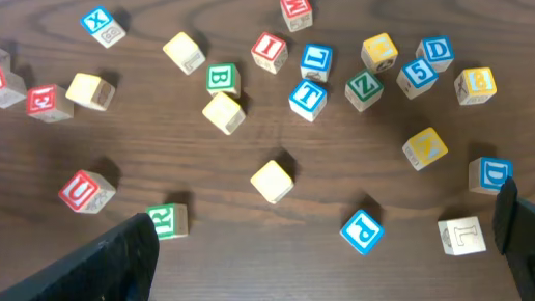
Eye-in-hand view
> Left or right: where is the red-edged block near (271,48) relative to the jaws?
Left for the red-edged block near (271,48).
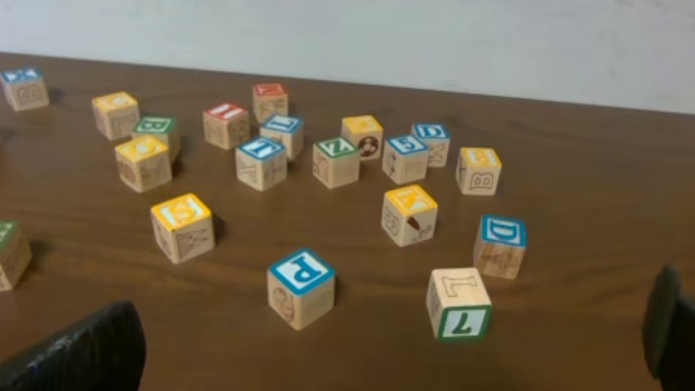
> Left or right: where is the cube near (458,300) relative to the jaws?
Right for the cube near (458,300).
